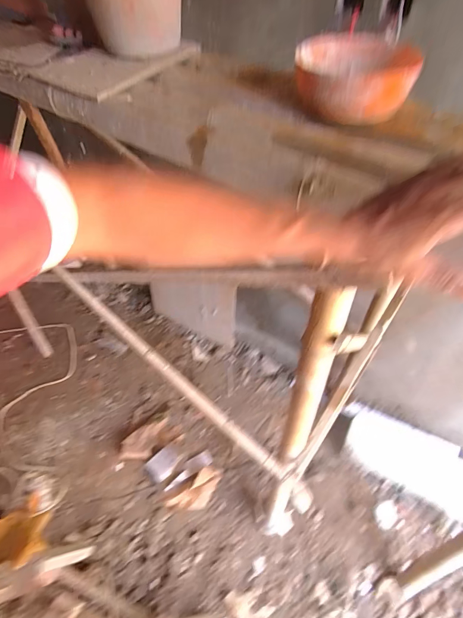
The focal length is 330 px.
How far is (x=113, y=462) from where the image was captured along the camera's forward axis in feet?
4.951

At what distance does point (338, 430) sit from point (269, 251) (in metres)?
1.424

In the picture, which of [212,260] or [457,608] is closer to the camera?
[212,260]

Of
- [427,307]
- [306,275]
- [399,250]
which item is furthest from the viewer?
[427,307]

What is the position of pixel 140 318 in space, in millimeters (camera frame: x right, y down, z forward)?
(-556, 60, 2017)

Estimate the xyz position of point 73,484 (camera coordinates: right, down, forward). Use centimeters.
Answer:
(-68.9, 76.7, 144.5)

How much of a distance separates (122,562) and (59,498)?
381mm

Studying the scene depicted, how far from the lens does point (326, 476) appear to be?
146.8 centimetres

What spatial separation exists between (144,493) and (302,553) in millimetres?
682

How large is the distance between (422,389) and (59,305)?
1.967 m

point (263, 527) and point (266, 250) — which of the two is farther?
point (263, 527)

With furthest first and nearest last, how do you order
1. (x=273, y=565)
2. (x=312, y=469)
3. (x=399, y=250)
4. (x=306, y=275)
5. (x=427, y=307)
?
1. (x=312, y=469)
2. (x=273, y=565)
3. (x=427, y=307)
4. (x=306, y=275)
5. (x=399, y=250)

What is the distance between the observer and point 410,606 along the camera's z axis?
117.1 cm

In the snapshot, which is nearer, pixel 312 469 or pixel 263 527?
pixel 263 527

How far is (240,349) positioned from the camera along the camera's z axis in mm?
1877

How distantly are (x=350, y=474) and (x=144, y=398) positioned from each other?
3.403 ft

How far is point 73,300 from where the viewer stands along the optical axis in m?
2.022

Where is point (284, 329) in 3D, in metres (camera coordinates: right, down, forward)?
(0.279, 0.109, 1.754)

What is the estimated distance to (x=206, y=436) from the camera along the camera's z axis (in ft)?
5.169

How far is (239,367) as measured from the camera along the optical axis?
183.6 centimetres

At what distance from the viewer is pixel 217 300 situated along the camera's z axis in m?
1.852

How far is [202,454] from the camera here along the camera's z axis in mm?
1512

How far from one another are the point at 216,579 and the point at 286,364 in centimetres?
95.2
